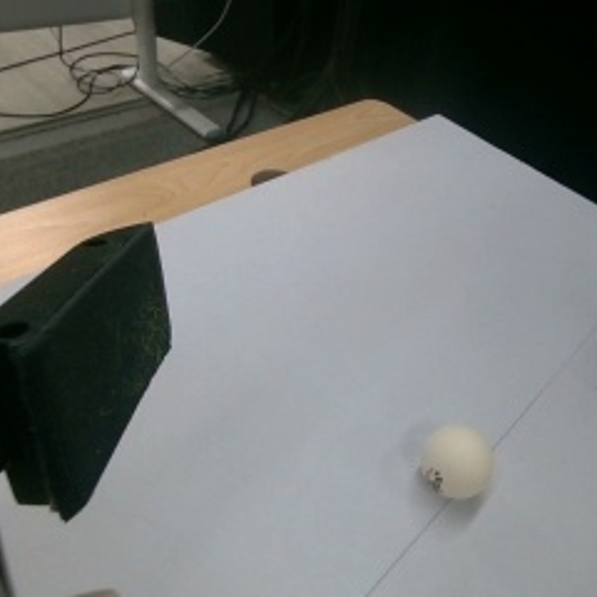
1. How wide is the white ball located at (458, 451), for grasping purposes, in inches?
around 1.5 in
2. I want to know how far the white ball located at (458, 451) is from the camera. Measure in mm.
around 289 mm
